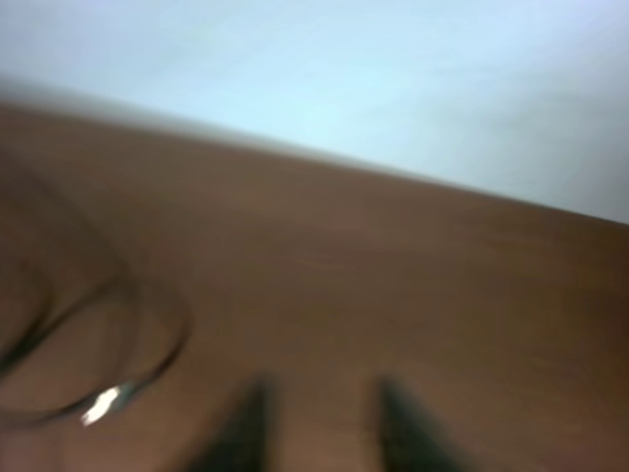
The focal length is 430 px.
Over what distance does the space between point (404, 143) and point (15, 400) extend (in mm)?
587

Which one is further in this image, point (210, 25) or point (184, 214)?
point (184, 214)

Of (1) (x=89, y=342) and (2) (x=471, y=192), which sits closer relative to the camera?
(1) (x=89, y=342)

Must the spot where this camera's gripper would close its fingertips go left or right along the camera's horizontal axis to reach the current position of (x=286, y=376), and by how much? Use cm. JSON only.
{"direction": "left", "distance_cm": 3.4}

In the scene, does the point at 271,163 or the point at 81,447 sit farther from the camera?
the point at 271,163

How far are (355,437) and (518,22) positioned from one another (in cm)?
52.4

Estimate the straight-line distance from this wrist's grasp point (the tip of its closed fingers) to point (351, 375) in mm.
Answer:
433

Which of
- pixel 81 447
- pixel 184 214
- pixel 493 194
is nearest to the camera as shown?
pixel 81 447

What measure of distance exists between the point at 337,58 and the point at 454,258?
1.110 feet

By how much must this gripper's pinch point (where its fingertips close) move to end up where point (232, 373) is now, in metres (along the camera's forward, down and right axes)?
(0.396, 0.123, -0.096)

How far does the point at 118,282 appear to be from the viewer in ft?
1.800

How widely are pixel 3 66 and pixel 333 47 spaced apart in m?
0.479

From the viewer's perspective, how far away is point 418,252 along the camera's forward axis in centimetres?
64.7

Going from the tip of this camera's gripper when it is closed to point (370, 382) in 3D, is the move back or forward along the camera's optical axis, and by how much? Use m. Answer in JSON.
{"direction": "forward", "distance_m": 0.408}

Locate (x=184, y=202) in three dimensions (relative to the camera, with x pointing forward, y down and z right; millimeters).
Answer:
(654, -51, -199)

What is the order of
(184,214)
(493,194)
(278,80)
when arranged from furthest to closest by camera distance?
(493,194) > (184,214) > (278,80)

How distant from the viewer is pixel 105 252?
0.577 metres

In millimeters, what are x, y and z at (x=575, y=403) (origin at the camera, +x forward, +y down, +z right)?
(516, 207, 324)

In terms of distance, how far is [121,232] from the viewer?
0.602m

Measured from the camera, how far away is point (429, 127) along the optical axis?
63.2cm

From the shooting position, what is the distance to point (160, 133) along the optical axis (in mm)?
684

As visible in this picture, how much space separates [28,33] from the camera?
22.80 inches

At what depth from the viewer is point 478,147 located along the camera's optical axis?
65.0cm

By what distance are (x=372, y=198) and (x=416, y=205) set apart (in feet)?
0.245

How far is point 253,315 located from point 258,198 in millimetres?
210

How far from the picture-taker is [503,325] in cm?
57.9

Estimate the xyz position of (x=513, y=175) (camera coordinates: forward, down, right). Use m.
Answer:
(0.683, -0.099, 0.323)
